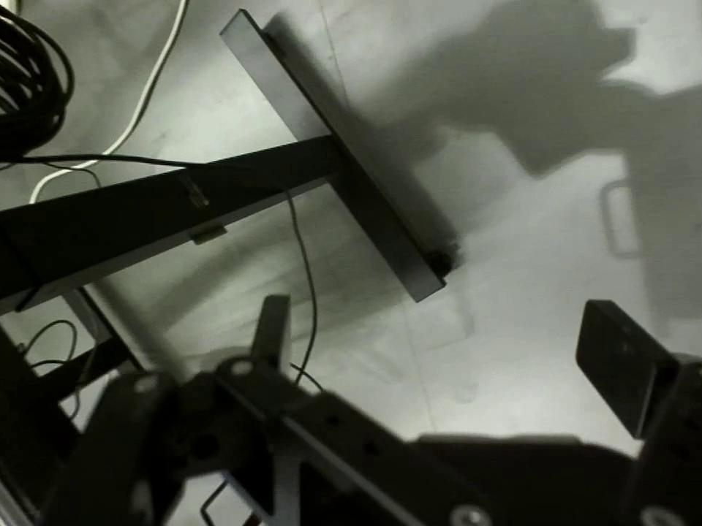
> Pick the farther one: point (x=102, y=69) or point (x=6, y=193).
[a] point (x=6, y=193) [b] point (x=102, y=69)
a
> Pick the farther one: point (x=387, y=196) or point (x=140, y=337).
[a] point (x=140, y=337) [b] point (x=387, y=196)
a
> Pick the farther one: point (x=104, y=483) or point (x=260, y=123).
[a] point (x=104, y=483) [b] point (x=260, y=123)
b
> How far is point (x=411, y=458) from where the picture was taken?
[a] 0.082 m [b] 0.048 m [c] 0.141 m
a
